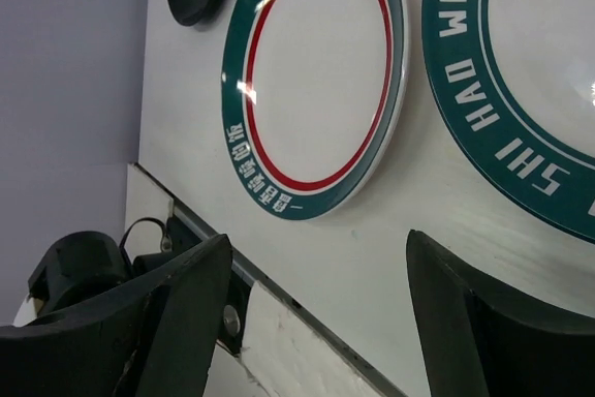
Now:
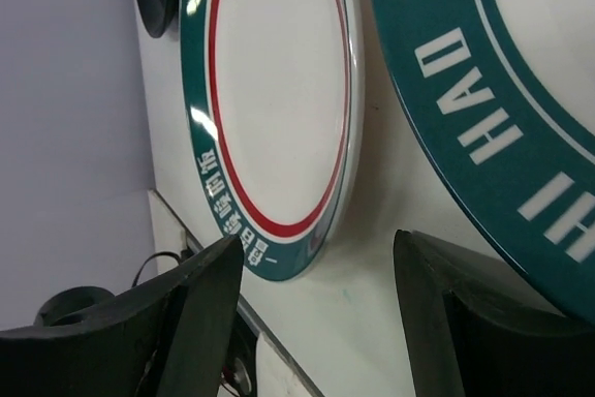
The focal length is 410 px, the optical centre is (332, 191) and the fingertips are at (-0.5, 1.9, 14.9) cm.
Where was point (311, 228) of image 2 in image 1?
[334, 185]
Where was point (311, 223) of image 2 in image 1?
[334, 181]
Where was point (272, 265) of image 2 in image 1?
[296, 210]
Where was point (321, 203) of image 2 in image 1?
[347, 166]
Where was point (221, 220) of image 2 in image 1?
[245, 179]
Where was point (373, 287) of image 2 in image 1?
[382, 228]
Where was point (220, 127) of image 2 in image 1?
[251, 107]
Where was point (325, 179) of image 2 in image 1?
[352, 149]
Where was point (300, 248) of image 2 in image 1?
[322, 199]
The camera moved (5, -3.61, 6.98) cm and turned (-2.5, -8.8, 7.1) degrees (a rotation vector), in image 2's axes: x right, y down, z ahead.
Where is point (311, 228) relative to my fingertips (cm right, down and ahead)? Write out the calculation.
Match in image 1: (334, 185)
Lens distortion: small
With the camera's turn undone = (334, 185) rotated by (2.5, 8.8, -7.1) degrees = (396, 163)
Shift in x = 396 − 311 = 85 px
Pixels from centre = 396 − 332 = 64 px
Depth = (focal length × move right − pixels from centre × move ahead) ÷ shift = (410 × 5 − 64 × 6.98) ÷ 85 = (2050 − 446.72) ÷ 85 = 1603.28 ÷ 85 = 18.9 cm
Right of the camera = (x − centre x) × depth ÷ focal length = (311 − 332) × 18.9 ÷ 410 = -1.0 cm
Down from the camera = (y − centre y) × depth ÷ focal length = (228 − 191) × 18.9 ÷ 410 = 1.7 cm
From the fingertips = (right, down, depth) − fingertips = (-1.0, 1.7, 18.9) − (-0.5, 1.9, 14.9) = (-0.5, -0.2, 4.0) cm
Between the fingers? no
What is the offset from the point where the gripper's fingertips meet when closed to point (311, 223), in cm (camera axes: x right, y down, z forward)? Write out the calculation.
Match in image 1: (334, 181)
Lens distortion: small
With the camera's turn undone = (334, 181) rotated by (2.5, 8.8, -7.1) degrees = (395, 159)
Shift in x = 395 − 311 = 84 px
Pixels from centre = 395 − 332 = 63 px
Depth = (focal length × move right − pixels from centre × move ahead) ÷ shift = (410 × 5 − 63 × 6.98) ÷ 84 = (2050 − 439.74) ÷ 84 = 1610.26 ÷ 84 = 19.2 cm
Right of the camera = (x − centre x) × depth ÷ focal length = (311 − 332) × 19.2 ÷ 410 = -1.0 cm
Down from the camera = (y − centre y) × depth ÷ focal length = (223 − 191) × 19.2 ÷ 410 = 1.5 cm
From the fingertips = (right, down, depth) − fingertips = (-1.0, 1.5, 19.2) − (-0.5, 1.9, 14.9) = (-0.5, -0.4, 4.3) cm
Between the fingers? no
